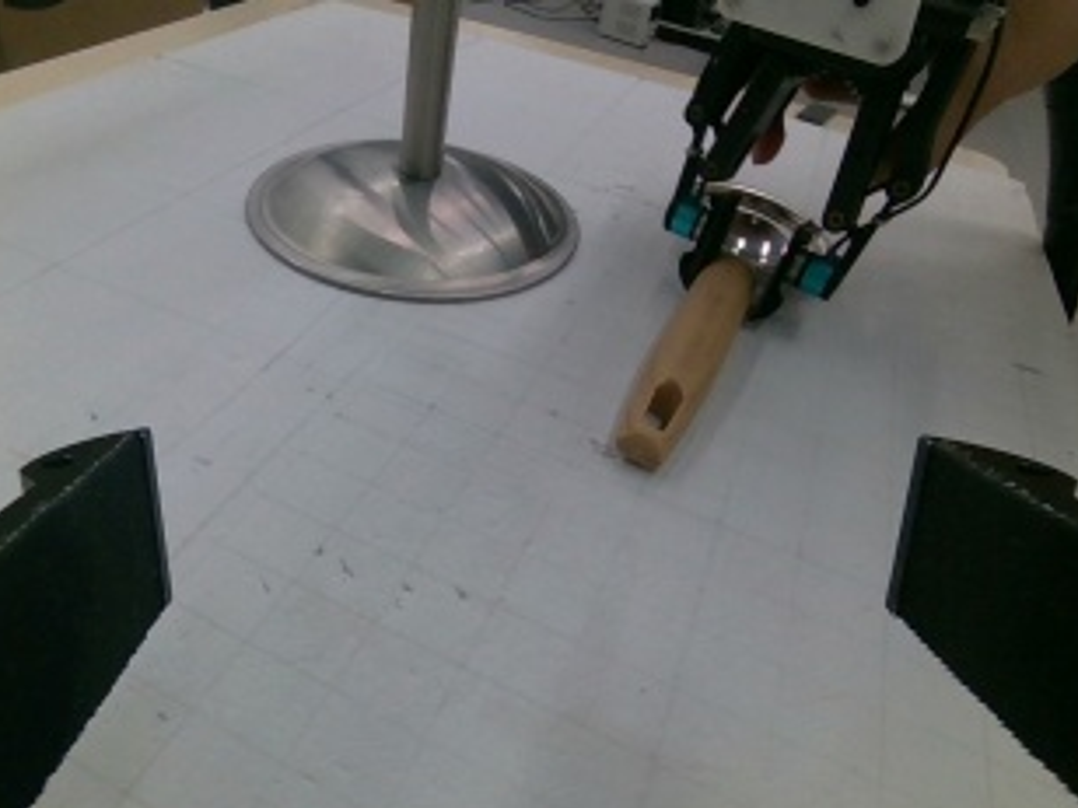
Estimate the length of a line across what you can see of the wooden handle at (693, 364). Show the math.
Real size ≈ 2.3 cm
Opposite edges: (655, 346), (715, 375)
Apparent size = √((715 − 655)² + (375 − 346)²) = 67 px
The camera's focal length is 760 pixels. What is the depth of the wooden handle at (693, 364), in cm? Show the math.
Depth = focal length × real size / apparent size = 760 × 2.3 / 67 = 26.1 cm
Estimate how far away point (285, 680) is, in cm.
17.4
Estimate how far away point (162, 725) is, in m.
0.16
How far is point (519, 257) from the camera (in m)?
0.32
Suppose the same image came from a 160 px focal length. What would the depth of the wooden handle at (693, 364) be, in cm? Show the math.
Depth = focal length × real size / apparent size = 160 × 2.3 / 67 = 5.5 cm
